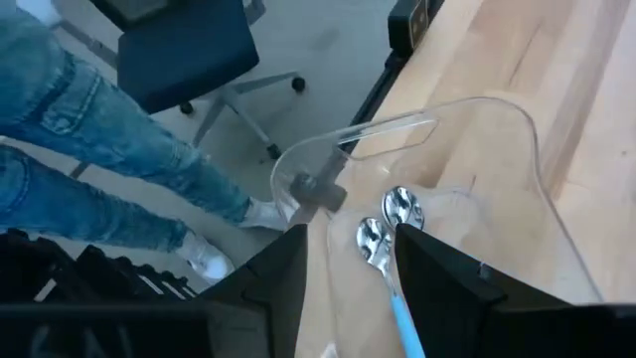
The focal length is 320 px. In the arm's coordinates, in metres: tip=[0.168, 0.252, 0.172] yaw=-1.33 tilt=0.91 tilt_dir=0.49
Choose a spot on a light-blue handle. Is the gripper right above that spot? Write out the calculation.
Light-blue handle: at (404, 331)
Spot straight below the gripper: (402, 307)
Gap right in the picture ≈ 0.001 m
Gap up in the picture ≈ -0.019 m
Picture right, in the arm's axes = (cos(yaw), sin(yaw)) = (cos(-1.33), sin(-1.33)) = (0.238, -0.971)
Picture up, in the arm's axes = (-sin(yaw), cos(yaw)) = (0.971, 0.238)
Move = gap right * picture right + gap up * picture up = 0.001 * (0.238, -0.971) + (-0.019) * (0.971, 0.238) = (-0.018, -0.005) m
Target = tip + move = (0.168, 0.252) + (-0.018, -0.005) = (0.150, 0.247) m
Length of the move = sqrt((-0.018)^2 + (-0.005)^2) = 0.019 m
Lined up (within 0.02 m)? 0.019 < 0.02, so yes
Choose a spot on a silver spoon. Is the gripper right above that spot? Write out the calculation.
Silver spoon: at (400, 204)
Spot straight below the gripper: (402, 307)
Gap right in the picture ≈ 0.011 m
Gap up in the picture ≈ 0.081 m
Picture right, in the arm's axes = (cos(yaw), sin(yaw)) = (cos(-1.33), sin(-1.33)) = (0.238, -0.971)
Picture up, in the arm's axes = (-sin(yaw), cos(yaw)) = (0.971, 0.238)
Move = gap right * picture right + gap up * picture up = 0.011 * (0.238, -0.971) + 0.081 * (0.971, 0.238) = (0.081, 0.009) m
Target = tip + move = (0.168, 0.252) + (0.081, 0.009) = (0.249, 0.261) m
Length of the move = sqrt(0.081^2 + 0.009^2) = 0.081 m
Lined up (within 0.02 m)? 0.081 >= 0.02, so no
